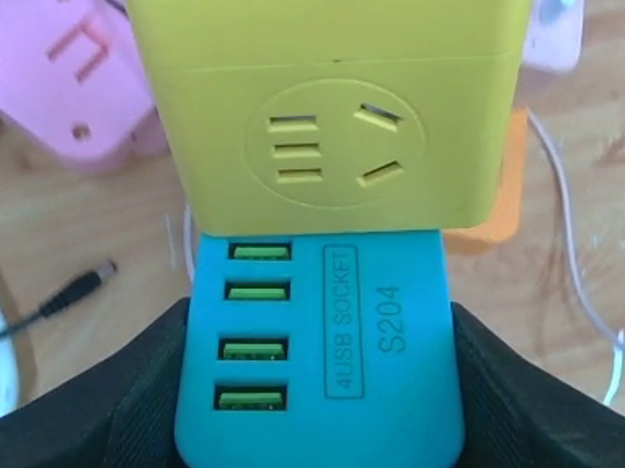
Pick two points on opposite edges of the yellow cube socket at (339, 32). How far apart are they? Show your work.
Real size: about 5.5 cm
Edge pixels: (134, 32), (524, 32)
Apparent size = 524 - 134 = 390 px
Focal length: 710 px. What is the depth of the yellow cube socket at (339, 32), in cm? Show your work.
Distance = focal length * real size / apparent size = 710 * 5.5 / 390 = 10.0 cm
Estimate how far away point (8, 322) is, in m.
0.27
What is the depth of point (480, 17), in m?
0.10
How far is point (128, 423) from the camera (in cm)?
8.7
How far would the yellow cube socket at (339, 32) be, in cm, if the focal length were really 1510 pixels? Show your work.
Distance = focal length * real size / apparent size = 1510 * 5.5 / 390 = 21.3 cm
